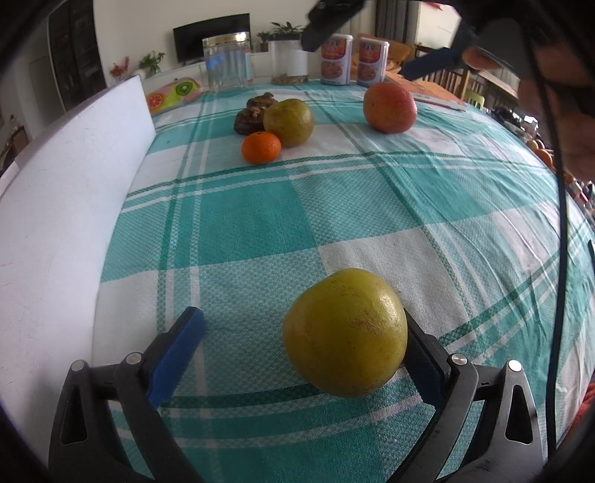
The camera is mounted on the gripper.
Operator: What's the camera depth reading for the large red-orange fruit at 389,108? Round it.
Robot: 21 centimeters
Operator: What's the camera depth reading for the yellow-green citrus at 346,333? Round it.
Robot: 7 centimeters
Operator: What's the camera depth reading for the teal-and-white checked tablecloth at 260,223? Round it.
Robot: 15 centimeters
